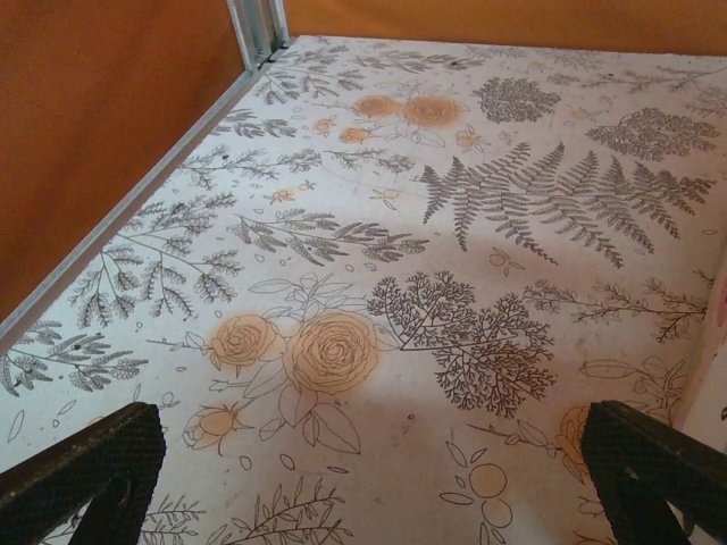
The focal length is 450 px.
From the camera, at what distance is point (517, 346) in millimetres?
183

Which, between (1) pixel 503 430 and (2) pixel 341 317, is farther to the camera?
(2) pixel 341 317

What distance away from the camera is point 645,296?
0.193 metres

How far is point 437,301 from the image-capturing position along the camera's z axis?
201 mm

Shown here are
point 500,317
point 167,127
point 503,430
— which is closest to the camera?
point 503,430

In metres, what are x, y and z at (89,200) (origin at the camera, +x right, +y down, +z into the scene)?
(-0.191, -0.049, 0.305)

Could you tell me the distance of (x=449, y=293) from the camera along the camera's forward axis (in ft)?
0.668

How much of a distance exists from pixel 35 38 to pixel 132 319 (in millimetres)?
185

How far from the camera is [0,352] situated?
0.204 m

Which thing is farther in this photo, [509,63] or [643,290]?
[509,63]

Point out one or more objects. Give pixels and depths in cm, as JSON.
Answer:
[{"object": "pale cloth", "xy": [454, 227], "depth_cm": 23.1}]

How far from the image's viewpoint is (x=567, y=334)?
184mm

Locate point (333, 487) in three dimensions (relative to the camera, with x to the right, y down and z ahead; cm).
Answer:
(-1.1, 7.5, 15.3)

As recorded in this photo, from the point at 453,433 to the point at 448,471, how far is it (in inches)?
0.55

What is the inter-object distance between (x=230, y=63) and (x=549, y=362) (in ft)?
1.329

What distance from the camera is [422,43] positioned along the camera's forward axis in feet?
1.243

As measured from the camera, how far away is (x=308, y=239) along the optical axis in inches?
9.22

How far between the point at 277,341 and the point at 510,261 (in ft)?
0.378
